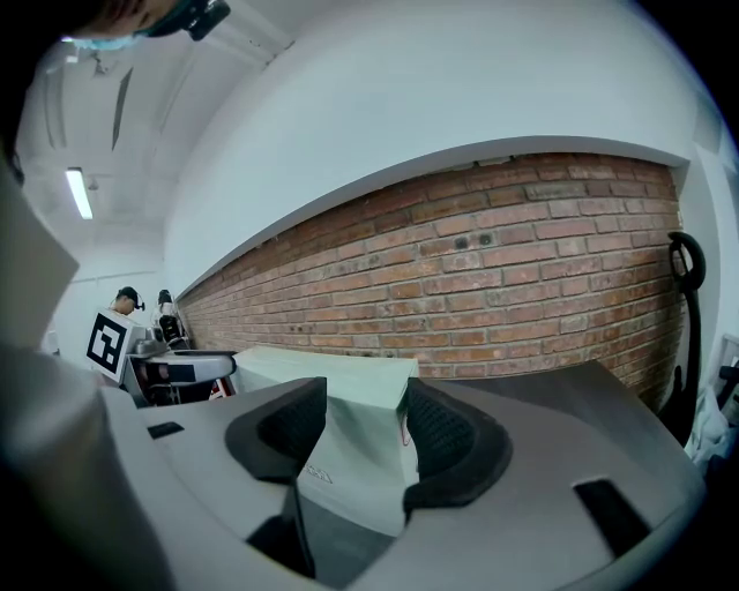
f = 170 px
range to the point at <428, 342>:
55.4 cm
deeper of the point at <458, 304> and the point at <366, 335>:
the point at <366, 335>
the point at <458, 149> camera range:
33.5 cm
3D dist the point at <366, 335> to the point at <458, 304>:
34.8 cm
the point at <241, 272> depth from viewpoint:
98.6 cm
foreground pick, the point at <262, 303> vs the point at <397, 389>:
the point at <397, 389>
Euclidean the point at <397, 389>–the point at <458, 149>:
52.1 cm
